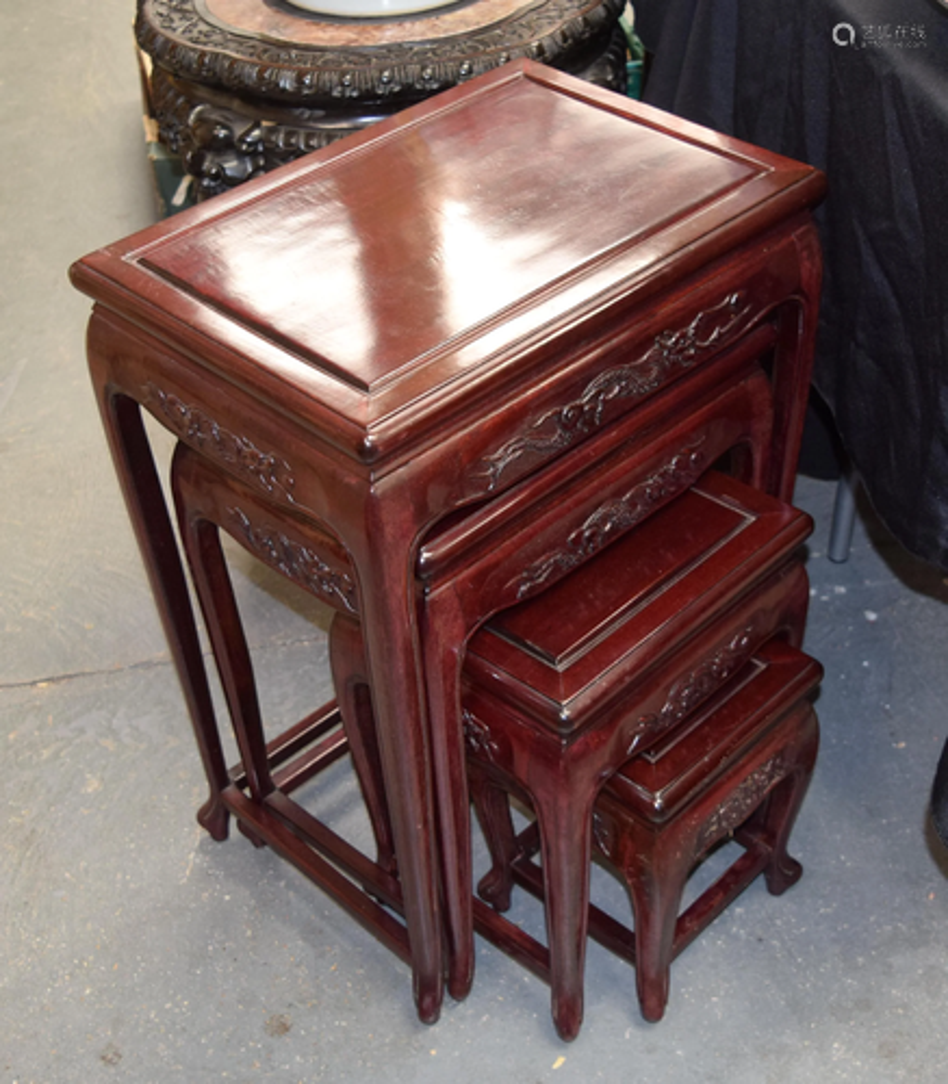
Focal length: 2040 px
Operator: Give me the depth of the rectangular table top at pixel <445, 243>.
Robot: I'd say 5.5ft.
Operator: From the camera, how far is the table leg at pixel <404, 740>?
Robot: That's 5.5ft.
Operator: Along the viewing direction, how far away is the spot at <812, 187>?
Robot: About 5.8ft from the camera.
